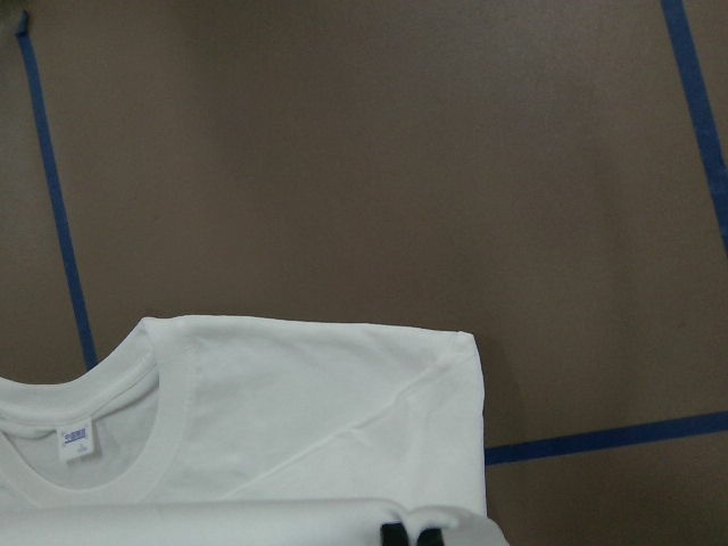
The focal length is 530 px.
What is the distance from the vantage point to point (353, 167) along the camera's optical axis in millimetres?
317

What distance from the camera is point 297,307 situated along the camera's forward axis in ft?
1.067

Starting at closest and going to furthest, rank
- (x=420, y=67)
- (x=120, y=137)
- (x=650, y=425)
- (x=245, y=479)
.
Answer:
(x=650, y=425), (x=420, y=67), (x=245, y=479), (x=120, y=137)

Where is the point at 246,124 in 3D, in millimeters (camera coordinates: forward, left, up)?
(334, 76, 93)

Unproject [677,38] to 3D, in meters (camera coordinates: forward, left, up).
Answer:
(0.274, -0.163, 0.122)

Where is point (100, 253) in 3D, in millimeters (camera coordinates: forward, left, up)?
(360, 181, 12)

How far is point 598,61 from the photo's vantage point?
284mm

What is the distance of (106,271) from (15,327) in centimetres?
8.7

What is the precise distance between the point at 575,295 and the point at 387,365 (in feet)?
0.367

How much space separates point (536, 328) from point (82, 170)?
317mm

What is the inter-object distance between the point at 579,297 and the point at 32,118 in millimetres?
386

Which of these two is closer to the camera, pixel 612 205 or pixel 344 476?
pixel 612 205

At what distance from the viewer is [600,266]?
11.16 inches

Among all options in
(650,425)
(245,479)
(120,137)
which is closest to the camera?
(650,425)

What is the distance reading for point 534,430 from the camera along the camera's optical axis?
11.49 inches

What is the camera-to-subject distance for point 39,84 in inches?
14.71

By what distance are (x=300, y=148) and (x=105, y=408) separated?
0.220m

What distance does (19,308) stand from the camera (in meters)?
0.376

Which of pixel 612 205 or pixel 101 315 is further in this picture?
pixel 101 315

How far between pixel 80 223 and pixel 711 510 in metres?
0.419

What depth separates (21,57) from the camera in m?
0.377

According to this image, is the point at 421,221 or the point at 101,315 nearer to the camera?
the point at 421,221

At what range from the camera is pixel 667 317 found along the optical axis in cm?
27.6
